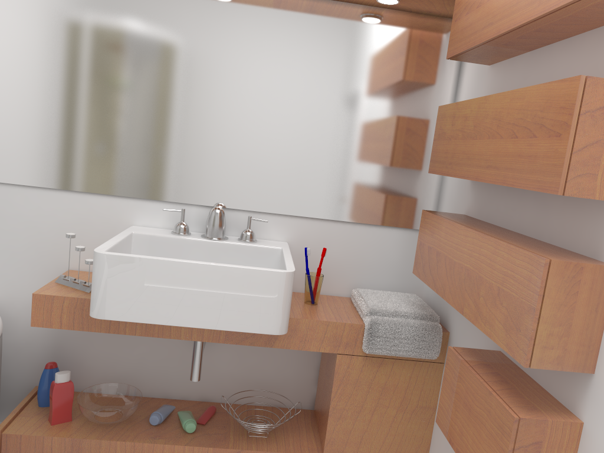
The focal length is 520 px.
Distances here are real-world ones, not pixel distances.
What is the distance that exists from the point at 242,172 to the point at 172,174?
29 cm

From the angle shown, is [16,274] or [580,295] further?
[16,274]

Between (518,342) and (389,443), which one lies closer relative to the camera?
(518,342)

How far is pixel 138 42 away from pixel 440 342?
165cm

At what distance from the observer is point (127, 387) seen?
86.9 inches

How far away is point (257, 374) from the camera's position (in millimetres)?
2331

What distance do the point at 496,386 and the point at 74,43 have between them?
1.92 meters

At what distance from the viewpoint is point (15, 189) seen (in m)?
2.13

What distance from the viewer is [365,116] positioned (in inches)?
85.9

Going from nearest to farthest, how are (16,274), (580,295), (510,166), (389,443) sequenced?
(580,295), (510,166), (389,443), (16,274)

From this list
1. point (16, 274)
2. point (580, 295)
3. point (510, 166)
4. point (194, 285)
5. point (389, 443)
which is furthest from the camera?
point (16, 274)

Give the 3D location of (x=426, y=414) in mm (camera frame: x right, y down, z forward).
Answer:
(482, 729, 2031)

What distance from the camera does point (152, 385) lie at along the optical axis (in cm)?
230

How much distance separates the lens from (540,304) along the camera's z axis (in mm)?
1124

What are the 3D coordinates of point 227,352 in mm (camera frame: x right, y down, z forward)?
(-329, 555, 2304)

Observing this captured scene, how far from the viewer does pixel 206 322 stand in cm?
171

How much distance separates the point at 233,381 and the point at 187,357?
0.76 feet

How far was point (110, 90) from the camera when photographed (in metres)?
2.09

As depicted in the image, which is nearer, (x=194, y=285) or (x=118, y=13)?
(x=194, y=285)

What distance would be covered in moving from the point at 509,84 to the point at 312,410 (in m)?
1.58

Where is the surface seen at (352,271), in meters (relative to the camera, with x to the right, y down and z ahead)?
(0.22, 0.20, 2.29)

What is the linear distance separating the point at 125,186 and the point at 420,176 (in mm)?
1237

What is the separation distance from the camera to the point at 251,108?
2143 mm
